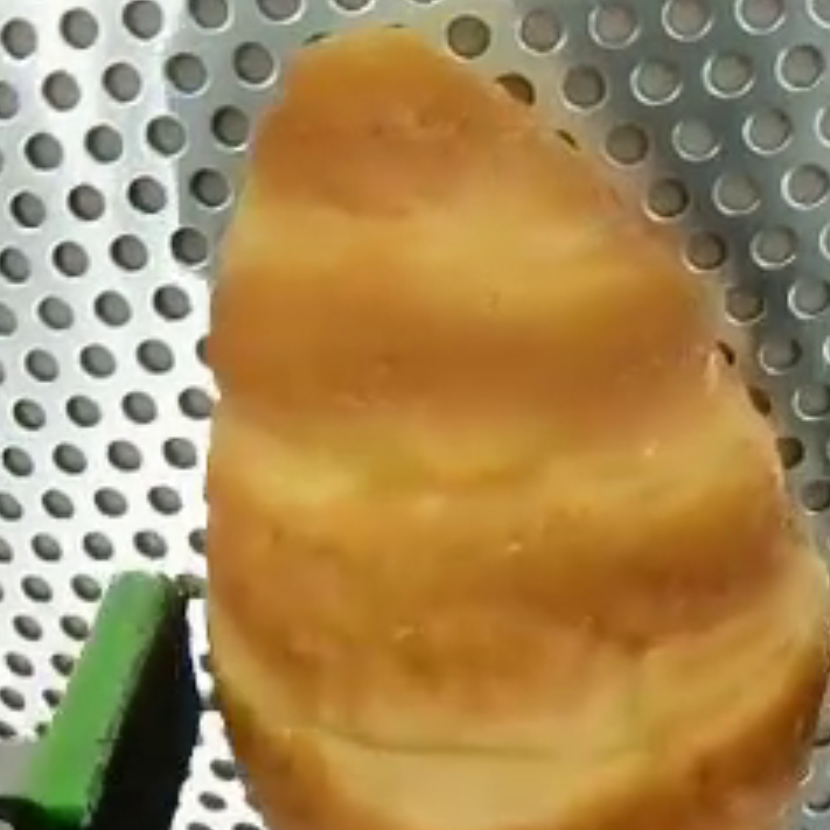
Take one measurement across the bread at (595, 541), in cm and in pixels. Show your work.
Physical size ≈ 6.2 cm
Edge pixels: (208, 541), (810, 541)
Apparent size = 810 − 208 = 602 px
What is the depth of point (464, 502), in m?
0.114
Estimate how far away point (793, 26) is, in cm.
13.6
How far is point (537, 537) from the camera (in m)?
0.114
